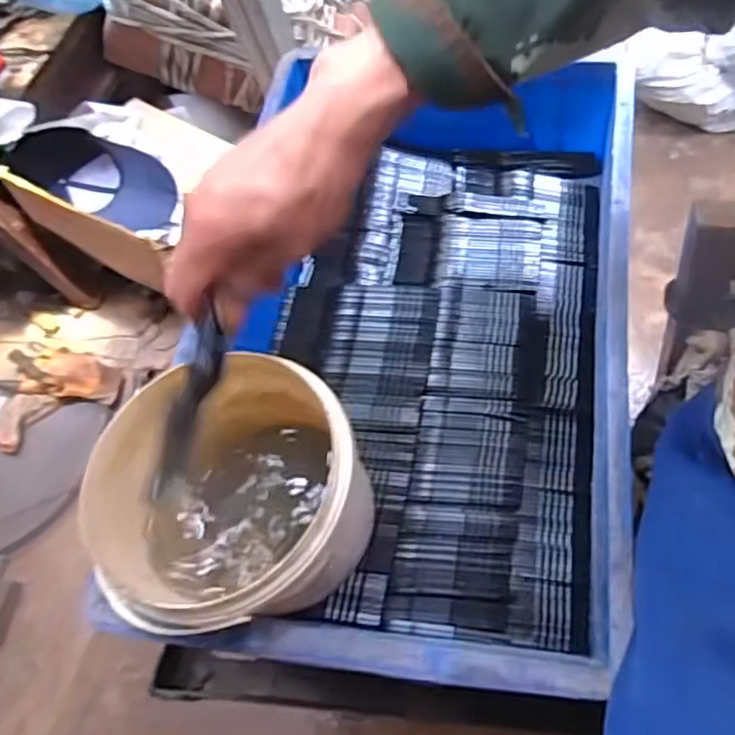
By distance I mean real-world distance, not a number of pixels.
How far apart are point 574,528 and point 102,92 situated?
1.593 m

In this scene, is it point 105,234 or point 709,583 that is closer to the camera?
point 709,583

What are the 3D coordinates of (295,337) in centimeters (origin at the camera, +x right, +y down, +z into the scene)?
(-6.3, -3.3, 62.9)

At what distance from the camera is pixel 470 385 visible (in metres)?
0.579

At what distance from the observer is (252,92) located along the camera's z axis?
1575mm

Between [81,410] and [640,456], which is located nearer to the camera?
[640,456]

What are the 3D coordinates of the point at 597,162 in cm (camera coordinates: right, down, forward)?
(25.7, -22.7, 65.4)

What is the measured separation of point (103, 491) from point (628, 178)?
446 millimetres

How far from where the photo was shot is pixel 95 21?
4.901 ft

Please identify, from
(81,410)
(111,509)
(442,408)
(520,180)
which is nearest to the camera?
(111,509)

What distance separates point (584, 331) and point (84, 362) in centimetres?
124.0

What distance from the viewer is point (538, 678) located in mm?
387

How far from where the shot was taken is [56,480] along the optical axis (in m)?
1.447

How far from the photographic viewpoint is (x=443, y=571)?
0.528m

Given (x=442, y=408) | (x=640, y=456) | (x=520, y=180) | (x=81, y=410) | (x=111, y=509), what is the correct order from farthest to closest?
(x=81, y=410) → (x=520, y=180) → (x=442, y=408) → (x=640, y=456) → (x=111, y=509)

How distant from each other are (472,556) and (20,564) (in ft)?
3.736

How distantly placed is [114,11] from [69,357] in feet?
2.477

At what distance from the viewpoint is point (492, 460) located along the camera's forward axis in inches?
21.85

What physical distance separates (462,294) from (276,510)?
0.262m

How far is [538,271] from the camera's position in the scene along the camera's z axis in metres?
0.612

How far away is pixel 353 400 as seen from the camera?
591 millimetres

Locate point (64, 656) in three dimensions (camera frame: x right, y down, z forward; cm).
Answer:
(-50.5, 48.5, 133.1)
